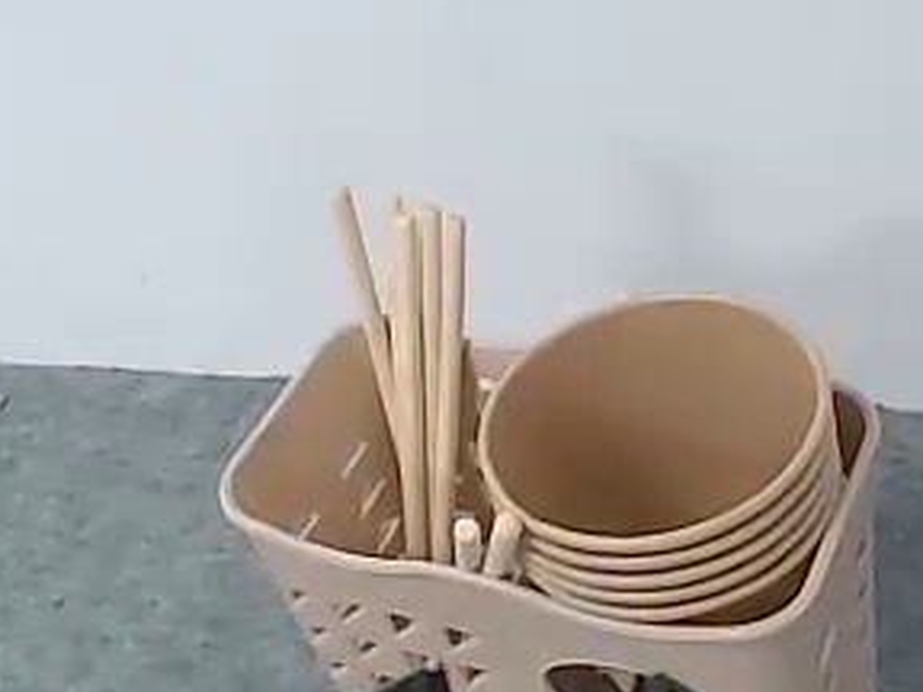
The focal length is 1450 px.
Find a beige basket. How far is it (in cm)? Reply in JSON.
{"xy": [309, 488], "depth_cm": 37.3}
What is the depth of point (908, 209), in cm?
48.9
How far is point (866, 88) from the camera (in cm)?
46.3
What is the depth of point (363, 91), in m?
0.520
